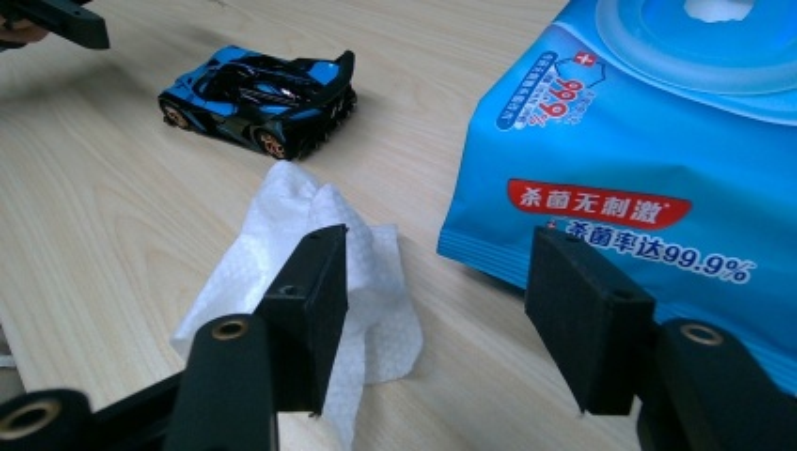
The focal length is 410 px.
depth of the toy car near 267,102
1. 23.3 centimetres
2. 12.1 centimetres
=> 1
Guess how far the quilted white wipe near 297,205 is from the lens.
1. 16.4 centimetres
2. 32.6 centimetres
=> 1
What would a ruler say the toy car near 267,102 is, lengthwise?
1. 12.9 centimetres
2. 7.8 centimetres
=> 1
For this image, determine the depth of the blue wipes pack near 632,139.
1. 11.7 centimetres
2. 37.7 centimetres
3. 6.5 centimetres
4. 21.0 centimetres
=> 1
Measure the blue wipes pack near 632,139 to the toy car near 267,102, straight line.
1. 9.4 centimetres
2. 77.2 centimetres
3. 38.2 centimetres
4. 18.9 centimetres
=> 4
